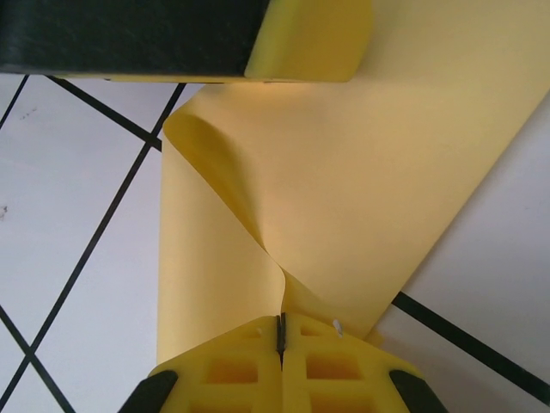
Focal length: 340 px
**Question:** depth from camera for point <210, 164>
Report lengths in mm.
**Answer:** 116 millimetres

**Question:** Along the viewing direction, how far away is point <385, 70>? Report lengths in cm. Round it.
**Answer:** 10 centimetres

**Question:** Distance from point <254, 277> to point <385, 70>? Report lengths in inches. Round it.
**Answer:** 3 inches

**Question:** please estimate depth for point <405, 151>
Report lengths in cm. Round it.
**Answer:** 9 centimetres

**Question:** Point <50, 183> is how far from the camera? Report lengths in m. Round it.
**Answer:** 0.15 metres

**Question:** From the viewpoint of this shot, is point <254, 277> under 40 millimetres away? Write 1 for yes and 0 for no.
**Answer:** 0

